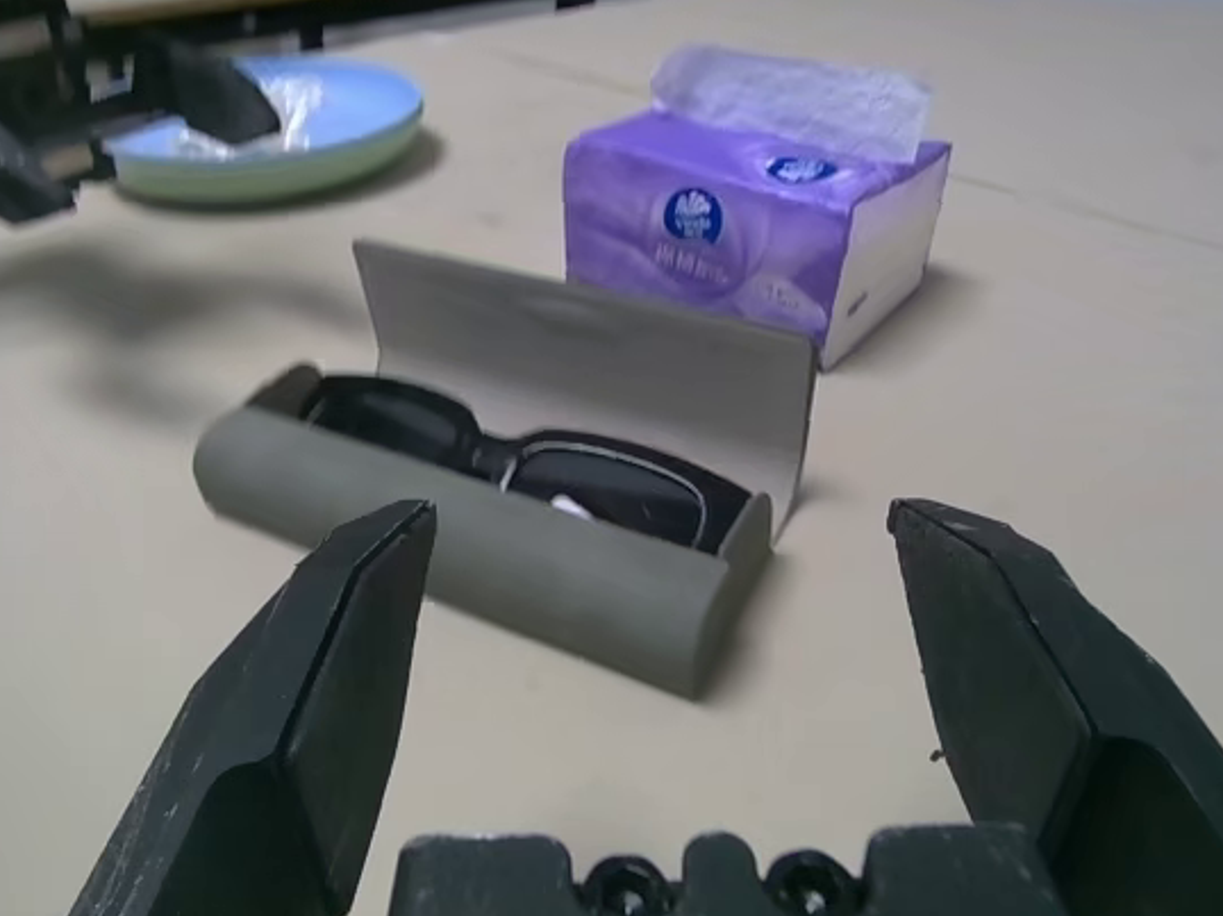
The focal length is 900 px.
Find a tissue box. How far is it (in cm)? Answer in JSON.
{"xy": [744, 223], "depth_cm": 30.7}
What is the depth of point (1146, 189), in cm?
47.1
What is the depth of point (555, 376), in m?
0.282
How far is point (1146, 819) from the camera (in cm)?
7.3
